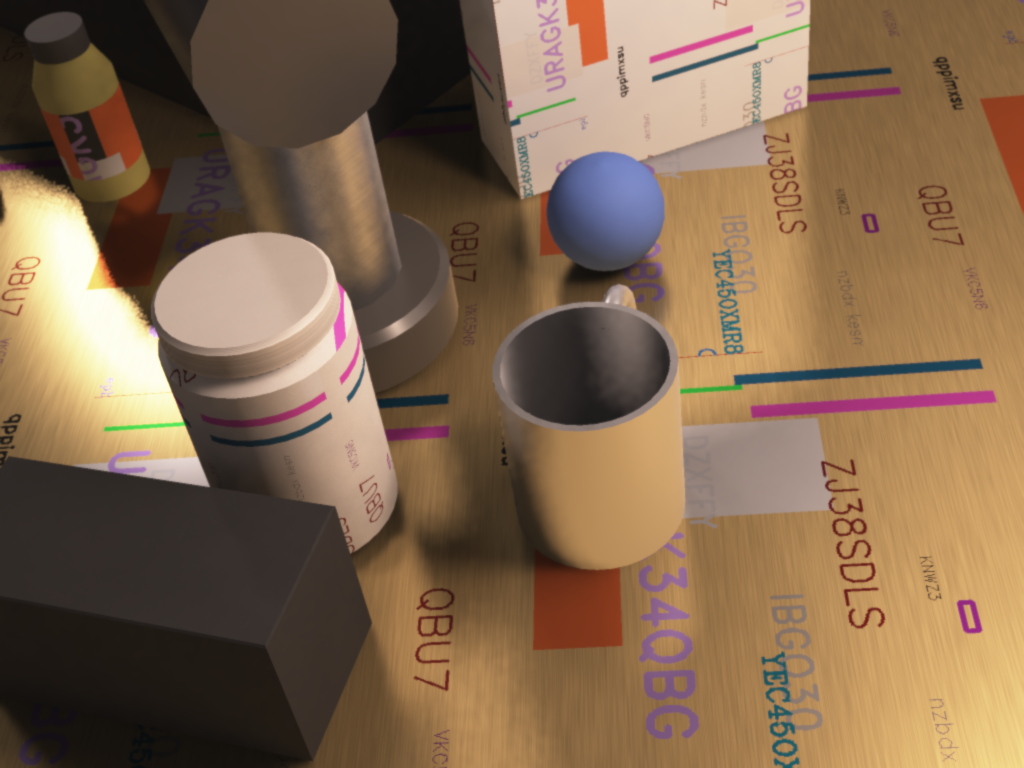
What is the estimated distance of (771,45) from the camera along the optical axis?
730 millimetres

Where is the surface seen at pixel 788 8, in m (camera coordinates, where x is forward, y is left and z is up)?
(0.719, -0.141, 0.192)

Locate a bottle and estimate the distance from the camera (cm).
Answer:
(85,110), 74.1 cm

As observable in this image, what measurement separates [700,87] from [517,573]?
0.987 ft

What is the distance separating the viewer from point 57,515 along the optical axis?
51.5 cm

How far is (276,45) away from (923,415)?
305mm

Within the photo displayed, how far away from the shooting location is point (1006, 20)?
0.803m

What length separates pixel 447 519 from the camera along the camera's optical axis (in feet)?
1.925

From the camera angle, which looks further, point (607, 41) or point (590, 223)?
point (607, 41)

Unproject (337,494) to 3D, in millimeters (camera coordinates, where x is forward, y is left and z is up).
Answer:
(548, 68, -43)

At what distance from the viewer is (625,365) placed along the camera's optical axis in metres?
0.567

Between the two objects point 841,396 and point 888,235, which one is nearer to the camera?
point 841,396

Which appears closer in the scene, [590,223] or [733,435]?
[733,435]

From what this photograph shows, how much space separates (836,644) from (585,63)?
0.321m

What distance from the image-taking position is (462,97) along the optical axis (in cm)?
81.3

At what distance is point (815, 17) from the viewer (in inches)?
32.66

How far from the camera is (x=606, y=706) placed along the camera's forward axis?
0.514 meters

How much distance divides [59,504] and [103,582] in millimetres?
46

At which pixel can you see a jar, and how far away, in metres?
[275,378], 0.502 metres
